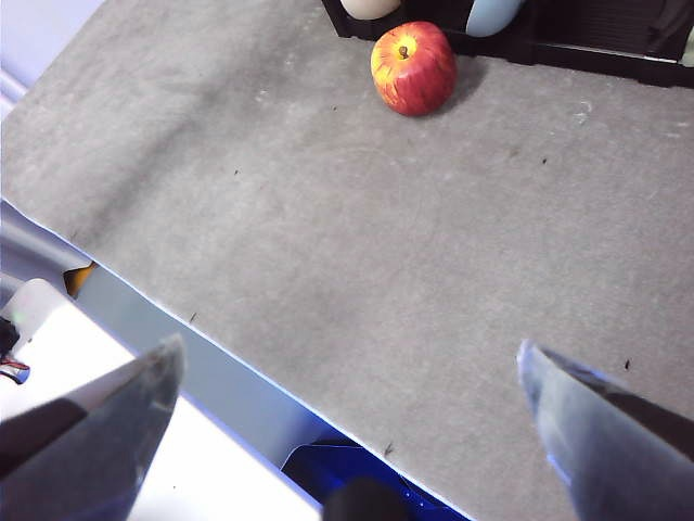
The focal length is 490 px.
(1) Gripper-to-black rack seen at column 630, row 38 alignment offset, please. In centimetres, please. Count right and down as positive.
Solution: (22.1, -9.5)
(2) Work out how much the end effector should move sideways and vertically to point at the apple seen at column 413, row 60. In centimetres, please. Count right and down as positive.
Solution: (4.8, -7.9)
(3) Robot, how far forward along the tool axis is the black rack seen at column 630, row 38 from your fingertips in centimetres?
Solution: 31.4
(4) How far forward is the apple seen at column 413, row 60, measured from the fingertips along where the gripper points in centimetres?
Solution: 31.2
